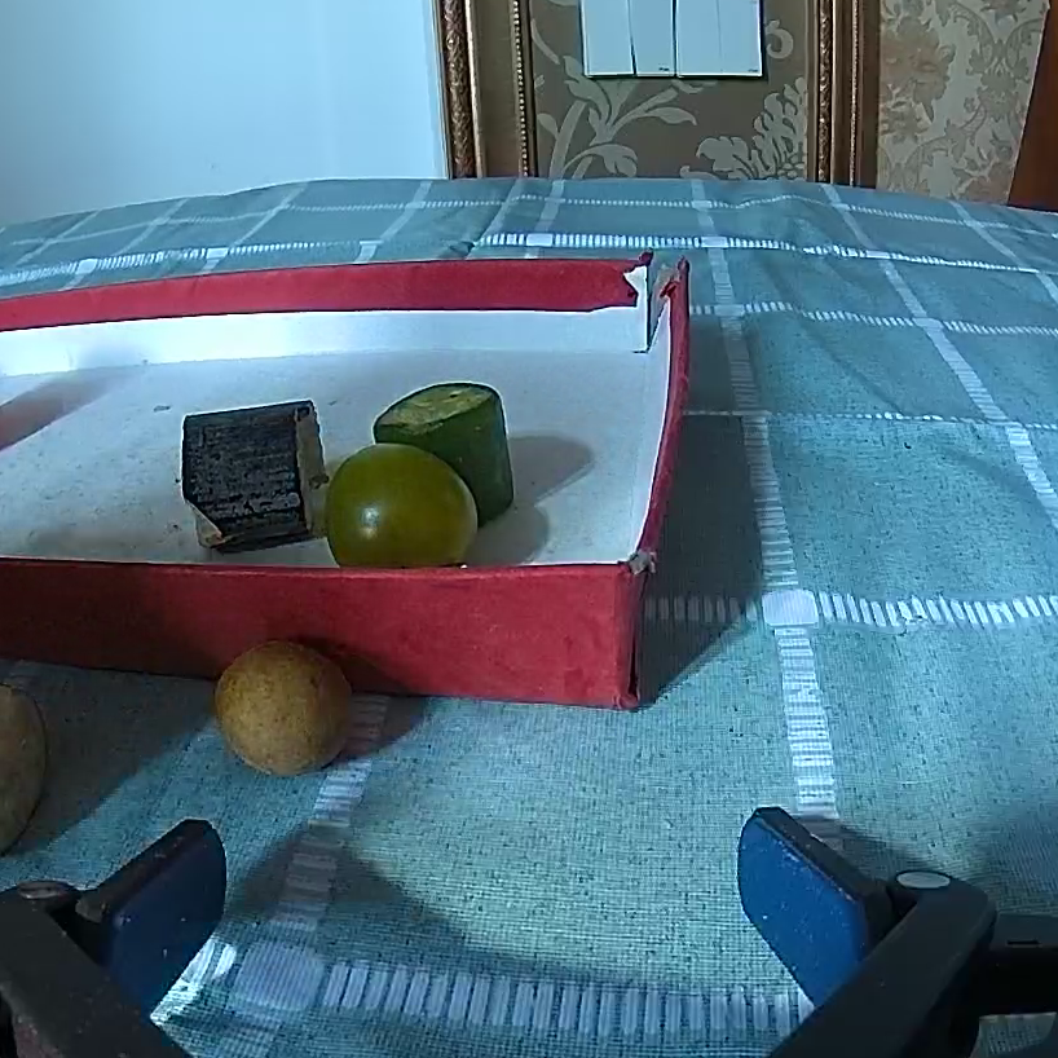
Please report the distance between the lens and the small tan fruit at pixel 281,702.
17.4 cm.

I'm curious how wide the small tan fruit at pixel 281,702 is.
2.5 cm.

